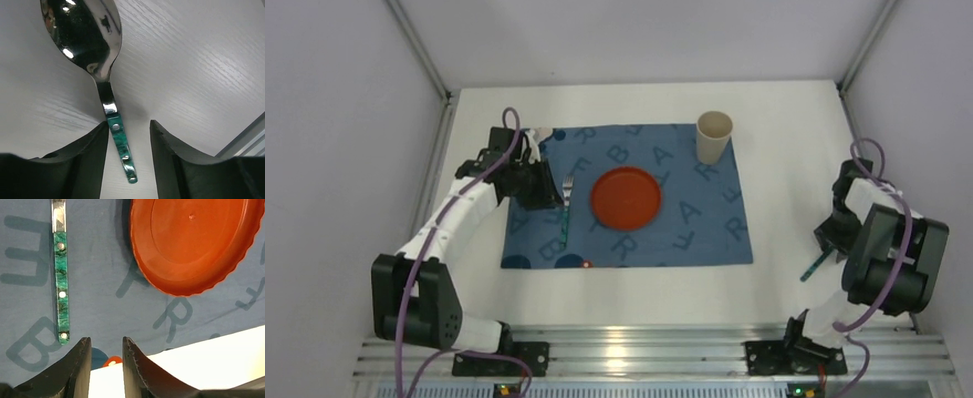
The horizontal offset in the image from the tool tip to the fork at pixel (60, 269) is 4.3 centimetres left.
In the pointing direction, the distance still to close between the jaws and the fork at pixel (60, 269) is 9.2 centimetres.
